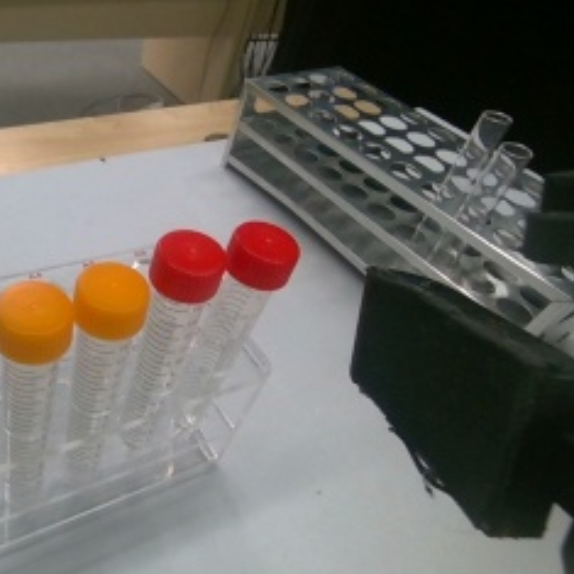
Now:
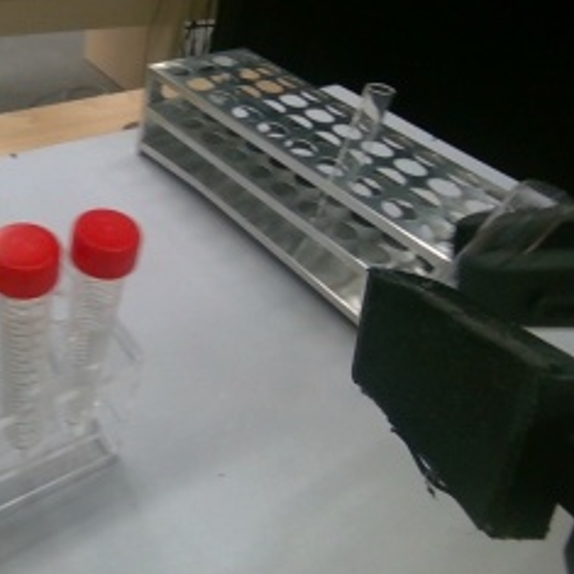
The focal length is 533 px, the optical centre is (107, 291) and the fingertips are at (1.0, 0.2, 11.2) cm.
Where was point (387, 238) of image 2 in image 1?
[492, 266]
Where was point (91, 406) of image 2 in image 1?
[204, 412]
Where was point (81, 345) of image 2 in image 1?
[213, 352]
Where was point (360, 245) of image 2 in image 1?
[462, 272]
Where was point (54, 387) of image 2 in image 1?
[181, 391]
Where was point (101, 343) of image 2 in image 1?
[232, 351]
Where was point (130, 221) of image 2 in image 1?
[287, 235]
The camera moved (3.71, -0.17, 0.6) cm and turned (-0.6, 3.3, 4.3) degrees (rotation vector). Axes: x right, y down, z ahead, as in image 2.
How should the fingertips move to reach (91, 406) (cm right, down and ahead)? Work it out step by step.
Match in image 1: (204, 412)
Lens distortion: small
With the camera's turn undone = (204, 412) rotated by (0.6, -3.3, -4.3) degrees = (181, 399)
Parallax in x = 181 - 91 = 90 px
Pixels from centre = 181 - 107 = 74 px
Depth = (focal length * move right - pixels from centre * move ahead) / parallax = (533 * 3.71 - 74 * 0.6) / 90 = (1977.43 - 44.4) / 90 = 1933.03 / 90 = 21.5 cm
Right of the camera = (x - centre x) * depth / focal length = (91 - 107) * 21.5 / 533 = -0.6 cm
Down from the camera = (y - centre y) * depth / focal length = (406 - 291) * 21.5 / 533 = 4.6 cm
Offset = (right, down, depth) - fingertips = (-0.6, 4.6, 21.5) - (1.0, 0.2, 11.2) = (-1.6, 4.4, 10.3) cm
If I closed now, would that point be between the fingertips? no
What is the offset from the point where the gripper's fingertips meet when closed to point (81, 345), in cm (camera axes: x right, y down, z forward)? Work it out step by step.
Match in image 1: (213, 352)
Lens distortion: small
With the camera's turn undone = (213, 352) rotated by (0.6, -3.3, -4.3) degrees = (185, 339)
Parallax in x = 185 - 81 = 104 px
Pixels from centre = 185 - 107 = 78 px
Depth = (focal length * move right - pixels from centre * move ahead) / parallax = (533 * 3.71 - 78 * 0.6) / 104 = (1977.43 - 46.8) / 104 = 1930.63 / 104 = 18.6 cm
Right of the camera = (x - centre x) * depth / focal length = (81 - 107) * 18.6 / 533 = -0.9 cm
Down from the camera = (y - centre y) * depth / focal length = (345 - 291) * 18.6 / 533 = 1.9 cm
Offset = (right, down, depth) - fingertips = (-0.9, 1.9, 18.6) - (1.0, 0.2, 11.2) = (-1.9, 1.7, 7.4) cm
If I closed now, would that point be between the fingertips? no
